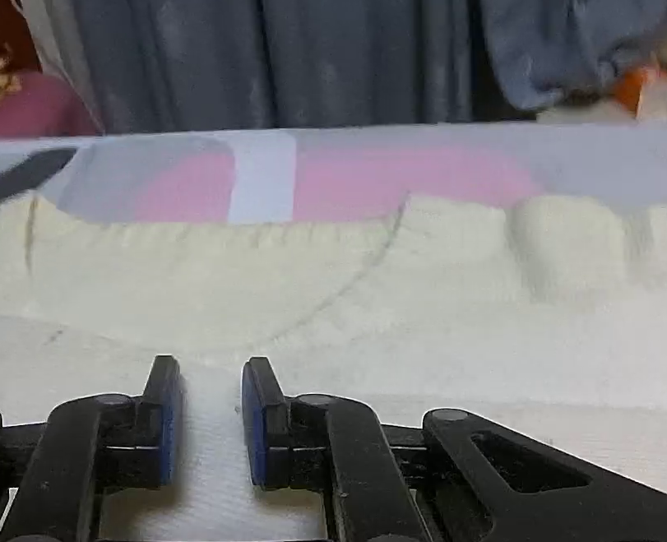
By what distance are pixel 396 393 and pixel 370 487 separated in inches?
3.85

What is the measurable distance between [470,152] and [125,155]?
164 mm

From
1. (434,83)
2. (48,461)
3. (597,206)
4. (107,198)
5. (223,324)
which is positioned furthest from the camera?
(434,83)

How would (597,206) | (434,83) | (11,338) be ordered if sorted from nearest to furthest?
(11,338)
(597,206)
(434,83)

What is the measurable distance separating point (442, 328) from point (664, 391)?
2.87 inches

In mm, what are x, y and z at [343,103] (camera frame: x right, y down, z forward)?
(24, -319, 1145)

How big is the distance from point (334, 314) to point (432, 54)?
97.7cm

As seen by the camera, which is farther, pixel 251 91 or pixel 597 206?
pixel 251 91

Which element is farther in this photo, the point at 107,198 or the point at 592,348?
the point at 107,198

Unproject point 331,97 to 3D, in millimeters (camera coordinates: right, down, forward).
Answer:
(2, -327, 1132)

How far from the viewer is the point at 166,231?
0.235 m

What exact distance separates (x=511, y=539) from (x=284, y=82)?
110.7 centimetres

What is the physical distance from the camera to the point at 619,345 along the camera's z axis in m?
0.174

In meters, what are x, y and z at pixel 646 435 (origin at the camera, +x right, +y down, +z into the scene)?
(0.089, 0.046, 0.150)

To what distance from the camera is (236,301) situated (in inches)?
8.03

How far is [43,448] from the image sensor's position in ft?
0.251

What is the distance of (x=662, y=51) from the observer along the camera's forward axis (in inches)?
38.68

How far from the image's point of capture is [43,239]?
0.772 ft

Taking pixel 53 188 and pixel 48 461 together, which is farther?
pixel 53 188

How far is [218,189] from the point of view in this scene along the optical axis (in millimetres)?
256

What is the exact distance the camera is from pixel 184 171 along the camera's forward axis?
0.881ft

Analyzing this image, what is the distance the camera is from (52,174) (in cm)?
27.6

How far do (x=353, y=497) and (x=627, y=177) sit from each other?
222mm
